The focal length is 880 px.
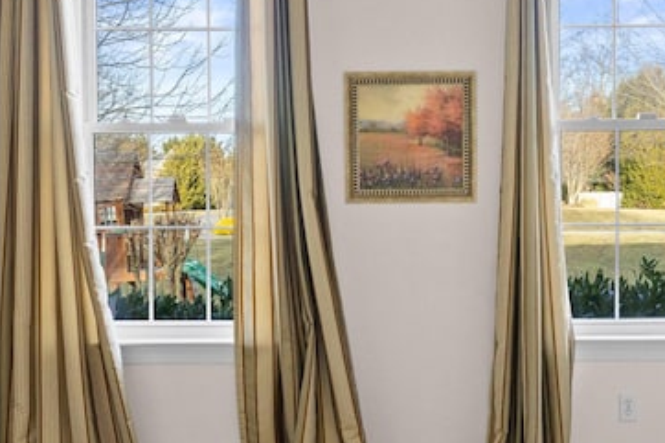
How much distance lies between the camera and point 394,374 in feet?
12.1

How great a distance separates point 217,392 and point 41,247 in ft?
3.05

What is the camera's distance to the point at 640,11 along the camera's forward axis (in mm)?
3673

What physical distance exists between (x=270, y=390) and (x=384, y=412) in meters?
0.49

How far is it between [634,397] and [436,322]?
896mm

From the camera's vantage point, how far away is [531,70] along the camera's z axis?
11.3 feet

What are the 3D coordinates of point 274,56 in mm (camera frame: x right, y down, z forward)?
(-230, -663, 3517)

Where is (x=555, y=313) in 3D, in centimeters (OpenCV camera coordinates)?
(90, 37, 349)

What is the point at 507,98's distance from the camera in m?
3.49

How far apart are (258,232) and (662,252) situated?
1.74 meters

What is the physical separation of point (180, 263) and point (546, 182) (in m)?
1.60

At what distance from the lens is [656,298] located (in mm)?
3743

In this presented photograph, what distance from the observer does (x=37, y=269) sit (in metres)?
3.61

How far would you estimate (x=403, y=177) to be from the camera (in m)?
3.65

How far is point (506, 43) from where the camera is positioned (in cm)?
350

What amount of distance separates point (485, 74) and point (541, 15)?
1.09 ft

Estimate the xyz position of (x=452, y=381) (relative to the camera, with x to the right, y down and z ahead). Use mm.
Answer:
(505, 668, 3668)

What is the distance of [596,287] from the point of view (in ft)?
12.3
